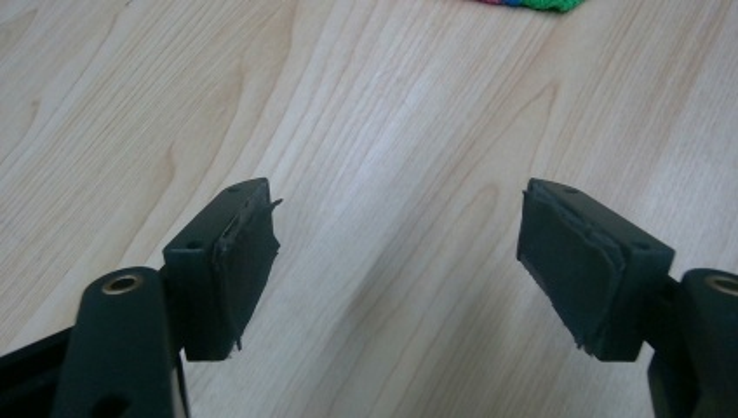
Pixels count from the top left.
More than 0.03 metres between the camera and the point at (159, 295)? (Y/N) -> Y
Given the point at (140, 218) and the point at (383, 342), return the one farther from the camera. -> the point at (140, 218)
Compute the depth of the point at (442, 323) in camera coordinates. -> ~0.125 metres
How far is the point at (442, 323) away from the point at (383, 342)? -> ~0.021 metres
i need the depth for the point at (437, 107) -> ~0.153 metres
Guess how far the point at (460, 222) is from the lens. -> ~0.135 metres
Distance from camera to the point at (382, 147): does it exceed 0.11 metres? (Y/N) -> Y
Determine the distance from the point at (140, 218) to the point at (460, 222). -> ~0.135 metres
